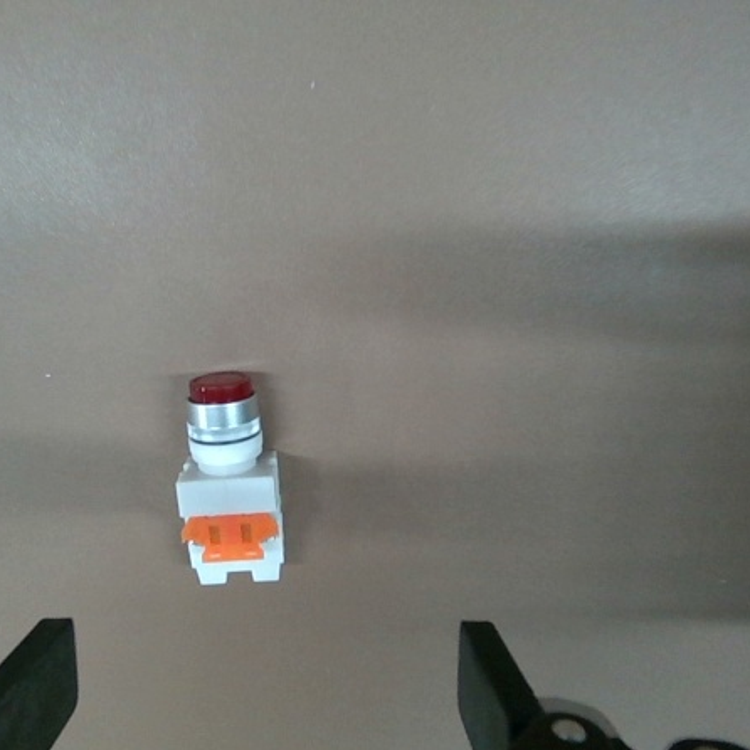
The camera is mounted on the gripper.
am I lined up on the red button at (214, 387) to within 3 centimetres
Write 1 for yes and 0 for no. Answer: 0
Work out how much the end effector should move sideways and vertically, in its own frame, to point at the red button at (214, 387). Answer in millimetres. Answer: left: 24; up: 64
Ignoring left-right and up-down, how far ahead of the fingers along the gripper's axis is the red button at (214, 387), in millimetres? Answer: 78
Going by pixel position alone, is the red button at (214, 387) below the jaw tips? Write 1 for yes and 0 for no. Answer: 0
